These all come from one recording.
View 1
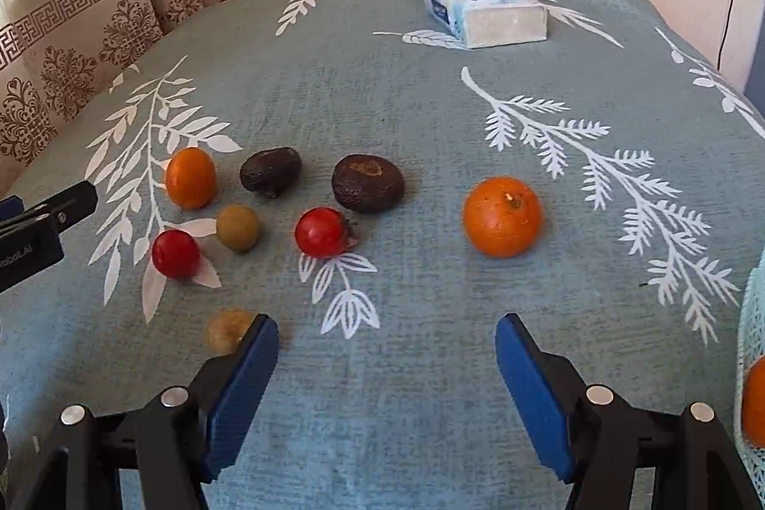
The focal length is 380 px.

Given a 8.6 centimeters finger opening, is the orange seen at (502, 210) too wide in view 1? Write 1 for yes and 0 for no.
0
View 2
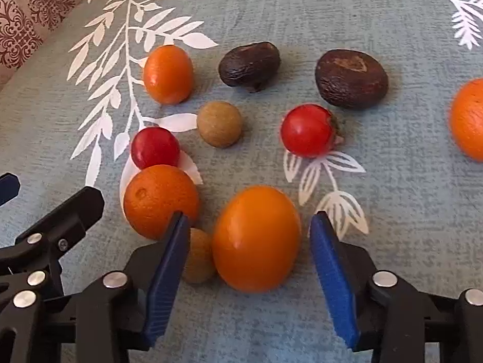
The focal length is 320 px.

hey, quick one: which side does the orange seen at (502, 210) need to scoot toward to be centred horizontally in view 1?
left
